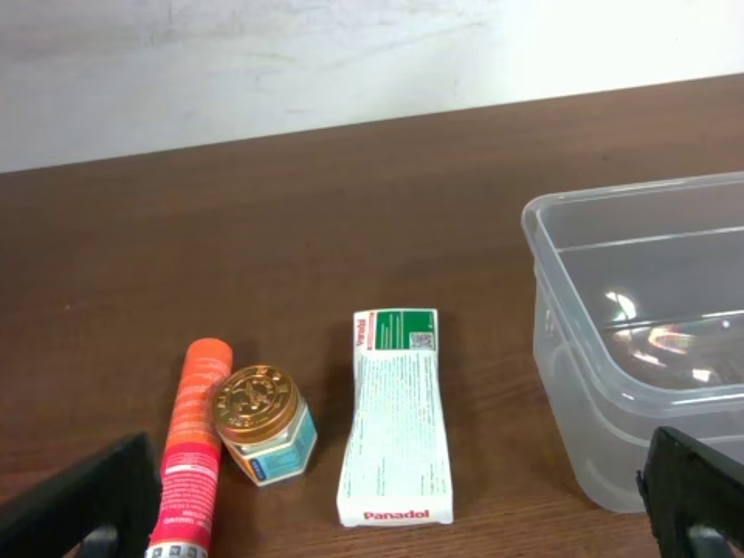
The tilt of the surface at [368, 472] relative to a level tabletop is 3 deg.
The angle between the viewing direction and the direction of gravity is 51 deg.
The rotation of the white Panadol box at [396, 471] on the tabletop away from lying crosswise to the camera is 87 deg.
